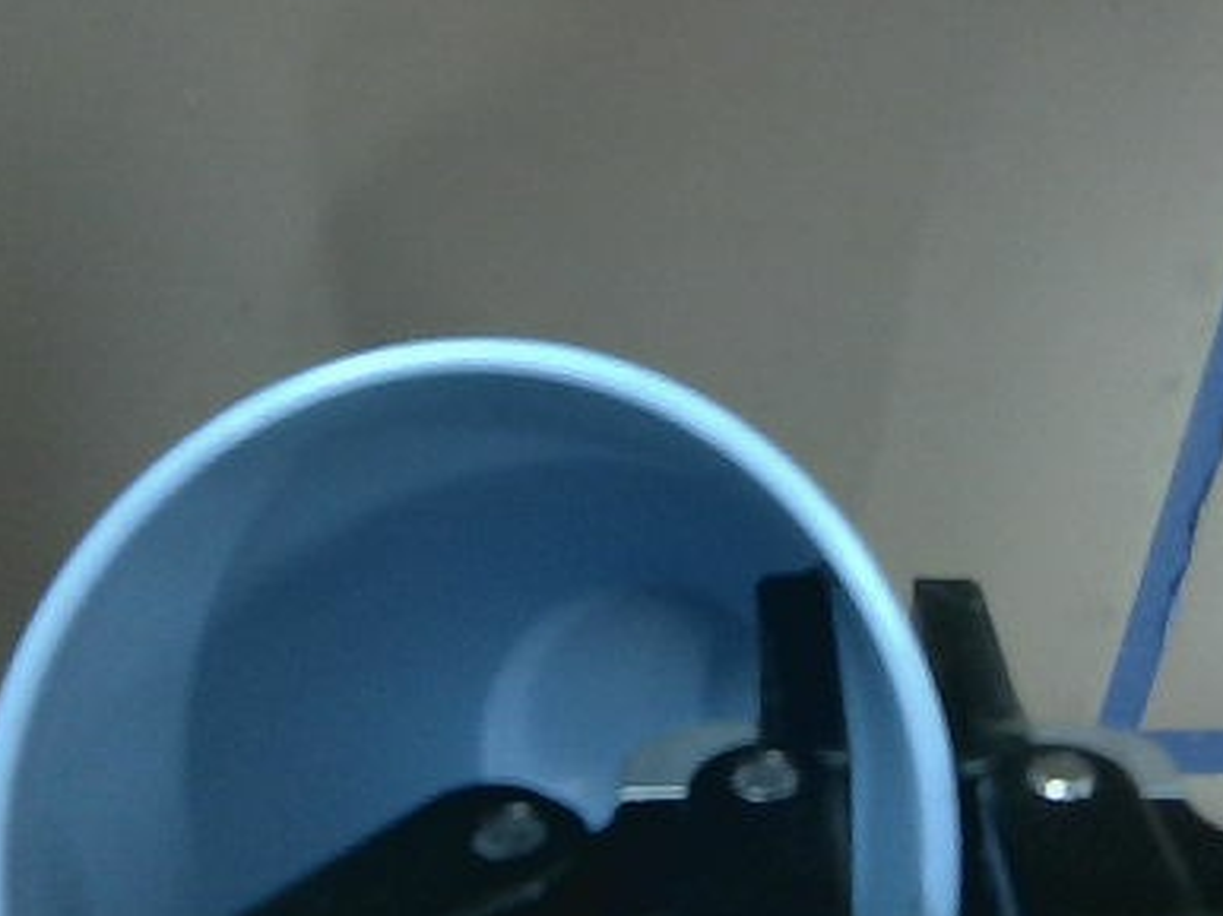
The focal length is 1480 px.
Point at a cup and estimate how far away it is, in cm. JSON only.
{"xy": [448, 562], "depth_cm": 17.9}
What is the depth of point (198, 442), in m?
0.14
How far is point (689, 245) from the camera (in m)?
0.21
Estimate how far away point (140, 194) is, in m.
0.19
